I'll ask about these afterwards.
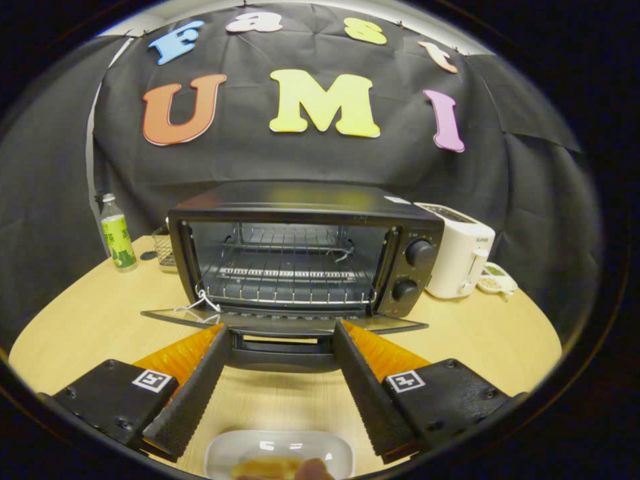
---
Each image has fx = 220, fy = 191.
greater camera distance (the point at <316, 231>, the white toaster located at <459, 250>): the point at <316, 231>
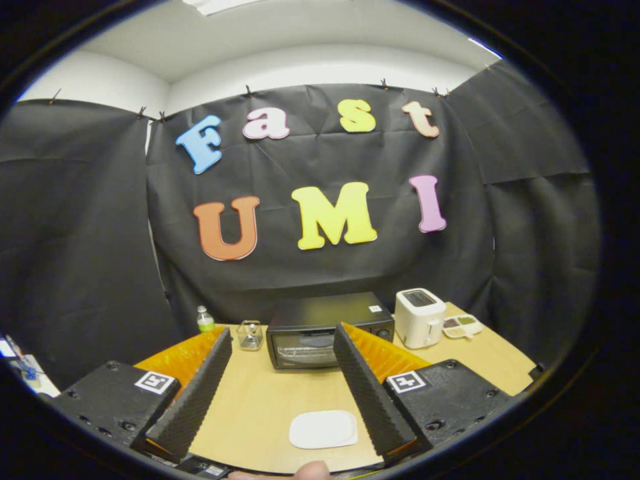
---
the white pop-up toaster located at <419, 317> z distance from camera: 53 cm
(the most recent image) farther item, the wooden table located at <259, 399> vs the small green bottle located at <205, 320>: the small green bottle
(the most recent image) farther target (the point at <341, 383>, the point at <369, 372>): the point at <341, 383>
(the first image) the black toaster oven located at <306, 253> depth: 43 cm
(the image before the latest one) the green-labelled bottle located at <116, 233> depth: 28 cm
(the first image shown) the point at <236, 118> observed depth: 49 cm
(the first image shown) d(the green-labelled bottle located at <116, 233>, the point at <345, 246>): 48 cm
